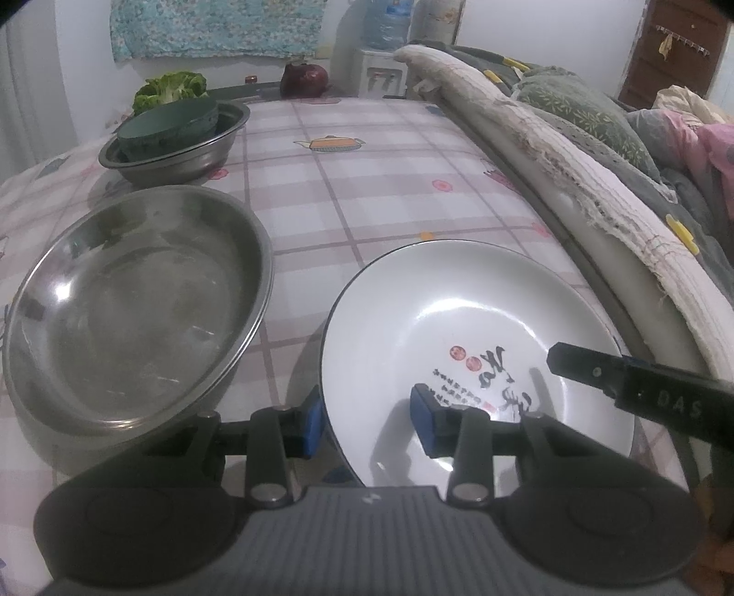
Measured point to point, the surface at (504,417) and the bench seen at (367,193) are 22 cm apart.
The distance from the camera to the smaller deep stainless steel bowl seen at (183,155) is 25 cm.
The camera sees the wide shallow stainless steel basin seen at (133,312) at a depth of 19 cm.
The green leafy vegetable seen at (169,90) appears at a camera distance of 47 cm.
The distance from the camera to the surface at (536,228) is 31 cm.
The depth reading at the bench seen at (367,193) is 30 cm.
